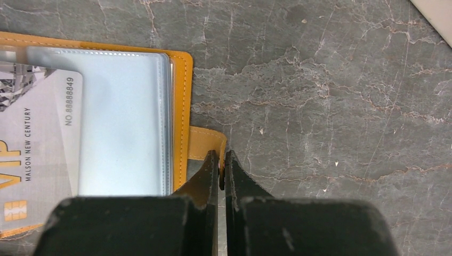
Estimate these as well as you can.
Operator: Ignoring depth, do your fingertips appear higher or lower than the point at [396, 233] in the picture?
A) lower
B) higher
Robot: B
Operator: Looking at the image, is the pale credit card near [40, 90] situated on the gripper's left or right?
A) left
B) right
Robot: A
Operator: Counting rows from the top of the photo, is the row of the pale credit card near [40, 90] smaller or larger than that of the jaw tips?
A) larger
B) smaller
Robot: B
